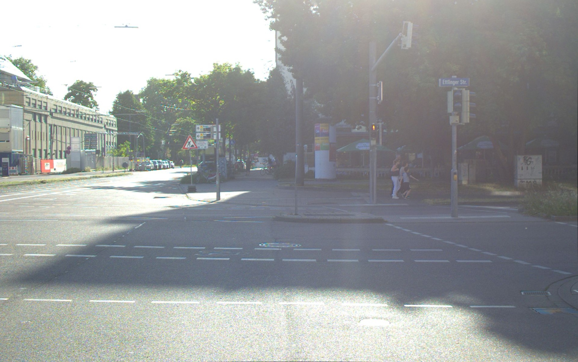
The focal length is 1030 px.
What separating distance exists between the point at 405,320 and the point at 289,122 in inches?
2458

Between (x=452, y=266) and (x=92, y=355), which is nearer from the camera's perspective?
(x=92, y=355)

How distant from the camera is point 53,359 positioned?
8144mm

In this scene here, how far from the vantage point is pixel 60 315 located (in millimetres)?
10374

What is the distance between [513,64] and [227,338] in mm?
35706

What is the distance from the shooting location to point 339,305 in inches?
452

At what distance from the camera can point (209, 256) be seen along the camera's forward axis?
16924mm

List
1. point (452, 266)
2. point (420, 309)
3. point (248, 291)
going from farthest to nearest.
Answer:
point (452, 266)
point (248, 291)
point (420, 309)

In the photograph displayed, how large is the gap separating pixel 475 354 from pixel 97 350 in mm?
3160

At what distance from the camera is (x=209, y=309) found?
11.0 meters

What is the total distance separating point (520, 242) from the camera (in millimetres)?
19725

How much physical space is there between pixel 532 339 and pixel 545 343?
5.1 inches

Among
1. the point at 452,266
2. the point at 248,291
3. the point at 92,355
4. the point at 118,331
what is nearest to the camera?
the point at 92,355

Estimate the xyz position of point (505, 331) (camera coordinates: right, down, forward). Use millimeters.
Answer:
(2096, 1464, 9883)

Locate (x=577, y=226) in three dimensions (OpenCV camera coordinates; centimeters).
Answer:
(648, 108, 2300)

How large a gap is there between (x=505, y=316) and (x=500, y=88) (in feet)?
108

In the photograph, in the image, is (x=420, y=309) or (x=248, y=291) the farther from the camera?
(x=248, y=291)

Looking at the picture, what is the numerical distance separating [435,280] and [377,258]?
2.69 meters

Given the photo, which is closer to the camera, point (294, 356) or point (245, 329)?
point (294, 356)

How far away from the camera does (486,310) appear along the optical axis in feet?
37.2

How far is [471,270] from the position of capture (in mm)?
15288

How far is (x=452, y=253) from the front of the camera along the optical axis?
698 inches

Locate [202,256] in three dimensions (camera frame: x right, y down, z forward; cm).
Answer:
(-139, 129, 1691)
